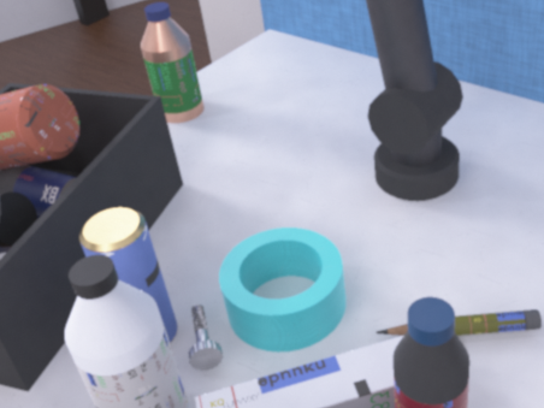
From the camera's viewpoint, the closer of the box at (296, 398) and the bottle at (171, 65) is the box.
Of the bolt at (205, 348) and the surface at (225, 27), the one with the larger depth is the surface at (225, 27).
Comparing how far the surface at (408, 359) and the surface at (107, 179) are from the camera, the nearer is the surface at (408, 359).
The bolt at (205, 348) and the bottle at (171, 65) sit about 42.6 centimeters from each other.
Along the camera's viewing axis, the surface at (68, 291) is 67.1 centimeters out.
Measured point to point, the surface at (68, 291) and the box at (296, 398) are 25.0 centimeters apart.
